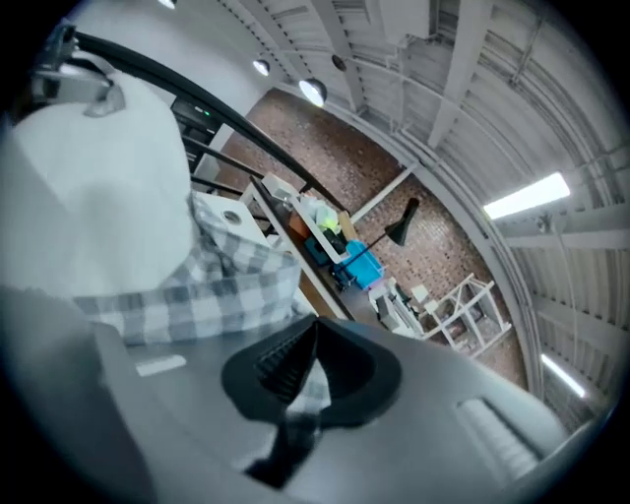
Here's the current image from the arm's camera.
The distance between the camera and the point at (422, 255) comes out to 7 ft.
Relative to the camera, the point at (392, 146) sits at a depth of 8 ft.
In this photo, of the point at (418, 274) and the point at (346, 175), the more distant one is the point at (346, 175).
Of the point at (317, 150) and the point at (442, 234), the one with the larger depth is the point at (317, 150).
The point at (361, 128) lies at roughly 9 ft from the camera.
The vector from the point at (422, 255) to the point at (361, 128) has a length of 9 ft.
